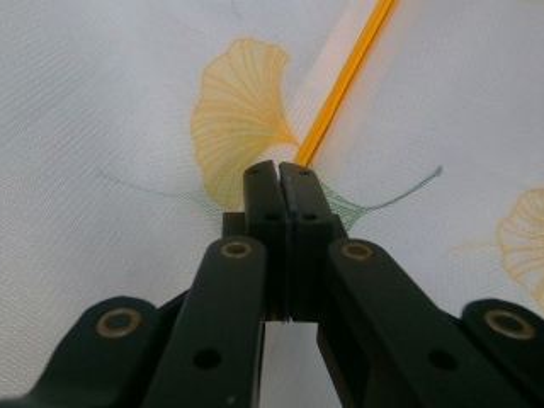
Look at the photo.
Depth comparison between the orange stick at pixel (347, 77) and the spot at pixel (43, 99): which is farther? the orange stick at pixel (347, 77)
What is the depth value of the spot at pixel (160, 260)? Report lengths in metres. 0.107 m
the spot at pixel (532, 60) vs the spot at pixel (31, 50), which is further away the spot at pixel (532, 60)
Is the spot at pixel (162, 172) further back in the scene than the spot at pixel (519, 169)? no
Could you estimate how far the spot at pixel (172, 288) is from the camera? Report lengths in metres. 0.106 m
